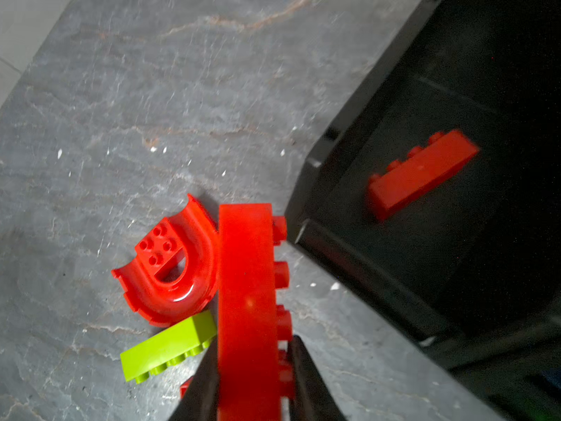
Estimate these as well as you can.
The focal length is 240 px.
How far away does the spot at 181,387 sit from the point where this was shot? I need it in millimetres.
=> 174
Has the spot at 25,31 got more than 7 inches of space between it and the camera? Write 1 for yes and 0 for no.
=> 1
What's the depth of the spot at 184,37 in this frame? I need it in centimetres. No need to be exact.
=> 26
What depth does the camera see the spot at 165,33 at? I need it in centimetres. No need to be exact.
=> 27
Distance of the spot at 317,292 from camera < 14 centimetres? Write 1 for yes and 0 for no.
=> 0
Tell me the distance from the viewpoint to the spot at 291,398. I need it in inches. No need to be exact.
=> 3
